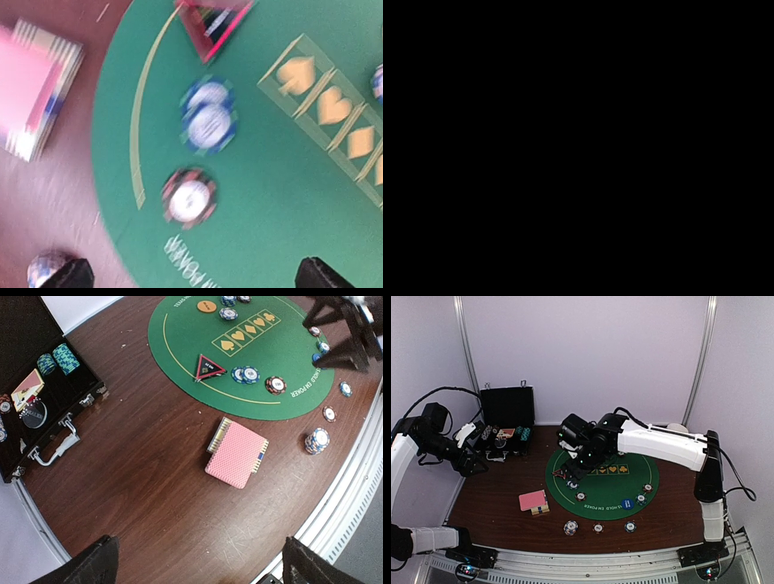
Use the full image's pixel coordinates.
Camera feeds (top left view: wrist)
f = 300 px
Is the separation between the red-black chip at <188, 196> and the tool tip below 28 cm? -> Yep
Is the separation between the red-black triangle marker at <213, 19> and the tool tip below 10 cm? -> Nope
